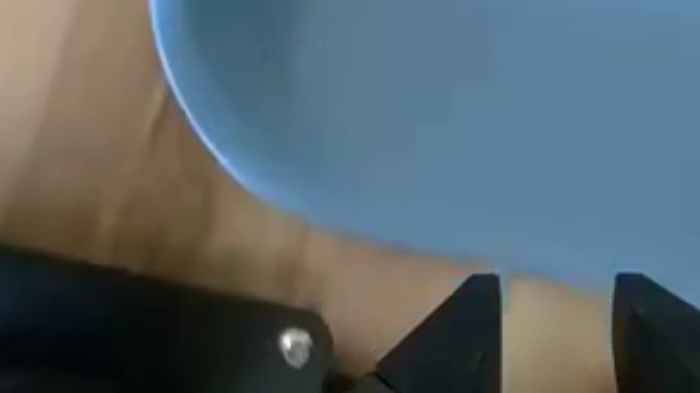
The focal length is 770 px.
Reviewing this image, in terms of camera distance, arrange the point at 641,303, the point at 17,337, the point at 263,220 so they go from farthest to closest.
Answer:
the point at 263,220 → the point at 17,337 → the point at 641,303

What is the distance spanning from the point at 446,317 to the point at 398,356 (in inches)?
0.46

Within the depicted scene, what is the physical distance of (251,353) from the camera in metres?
0.219

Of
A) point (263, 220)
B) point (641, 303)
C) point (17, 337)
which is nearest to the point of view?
point (641, 303)

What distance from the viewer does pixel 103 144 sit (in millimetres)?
226

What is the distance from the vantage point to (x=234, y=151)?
214mm

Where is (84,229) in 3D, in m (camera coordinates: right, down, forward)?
(-0.072, 0.009, 0.231)

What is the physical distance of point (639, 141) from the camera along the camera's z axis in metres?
0.236

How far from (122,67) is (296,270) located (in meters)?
0.074

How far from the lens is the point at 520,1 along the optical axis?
0.223 m

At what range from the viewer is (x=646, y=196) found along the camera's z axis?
24.1cm

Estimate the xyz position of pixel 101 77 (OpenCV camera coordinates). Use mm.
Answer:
(-65, -32, 222)

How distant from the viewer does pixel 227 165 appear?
0.695 feet

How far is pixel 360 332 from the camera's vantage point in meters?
0.245

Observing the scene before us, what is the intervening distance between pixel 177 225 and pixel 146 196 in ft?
0.038

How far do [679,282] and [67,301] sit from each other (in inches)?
7.30

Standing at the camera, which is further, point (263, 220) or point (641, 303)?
point (263, 220)

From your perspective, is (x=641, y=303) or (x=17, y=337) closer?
(x=641, y=303)

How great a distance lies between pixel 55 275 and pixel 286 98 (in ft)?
0.243

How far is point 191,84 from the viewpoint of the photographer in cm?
21.0

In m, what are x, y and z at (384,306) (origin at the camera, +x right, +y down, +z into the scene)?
(0.011, 0.034, 0.243)
